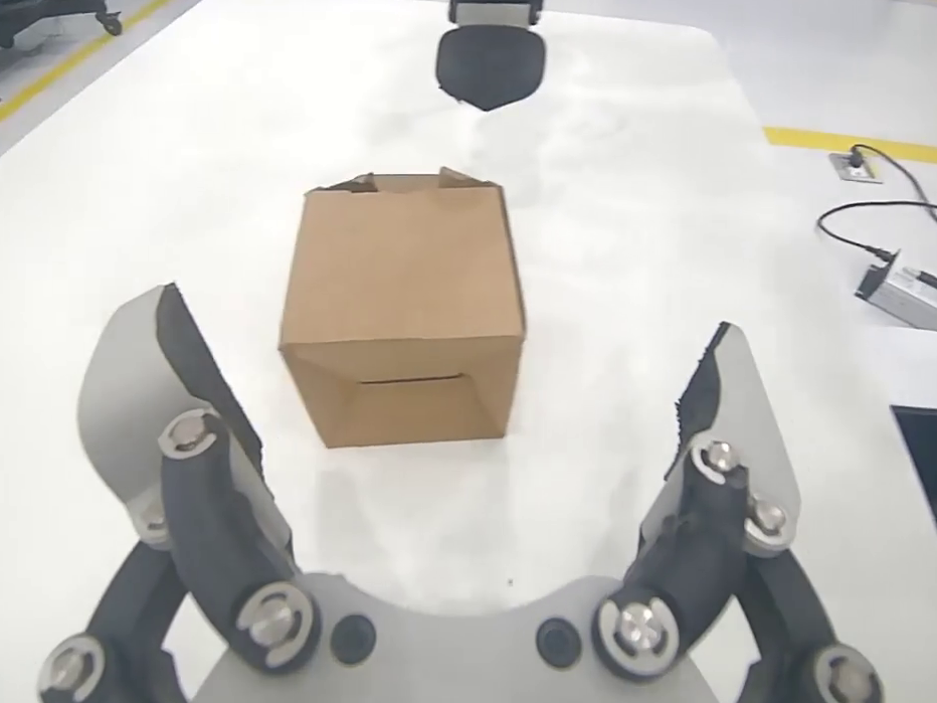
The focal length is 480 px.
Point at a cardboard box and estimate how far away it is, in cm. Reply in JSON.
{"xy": [403, 325], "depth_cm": 15.8}
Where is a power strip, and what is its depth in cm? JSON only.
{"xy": [926, 303], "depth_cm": 93.2}
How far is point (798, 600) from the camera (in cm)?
7.1
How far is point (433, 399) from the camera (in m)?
0.186
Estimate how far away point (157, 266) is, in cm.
28.3
